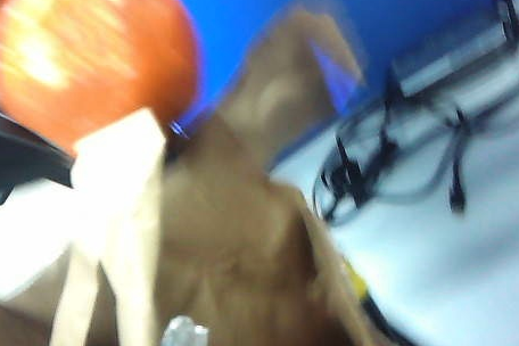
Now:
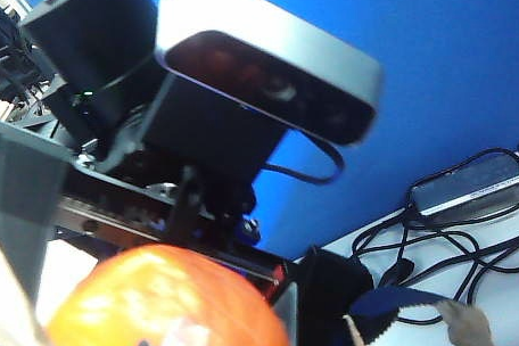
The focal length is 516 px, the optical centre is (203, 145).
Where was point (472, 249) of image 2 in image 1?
[457, 122]
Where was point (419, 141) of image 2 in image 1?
[391, 16]
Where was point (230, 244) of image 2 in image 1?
hidden
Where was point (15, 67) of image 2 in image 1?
hidden
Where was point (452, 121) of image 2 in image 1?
out of view
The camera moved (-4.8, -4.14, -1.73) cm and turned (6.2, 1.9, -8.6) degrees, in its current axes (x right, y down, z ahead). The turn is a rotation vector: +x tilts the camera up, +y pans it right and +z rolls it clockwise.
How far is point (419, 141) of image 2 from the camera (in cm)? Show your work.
Same point in image 1: (391, 16)
Lens distortion: small
Without the rotation = (391, 16) rotated by (-6.2, -1.9, 8.6) degrees = (381, 102)
Disparity in y = 102 − 141 = -39 px
Pixels from centre = 102 − 145 = -43 px
Depth = (focal length × move down − pixels from centre × move ahead) ÷ disparity = (516 × (-4.14) − (-43) × (-1.73)) ÷ (-39) = (-2136.24 − 74.39) ÷ (-39) = -2210.63 ÷ (-39) = 56.7 cm
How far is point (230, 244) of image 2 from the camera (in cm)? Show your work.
Same point in image 1: hidden, so can't triangulate
Depth ≈ 21.6 cm
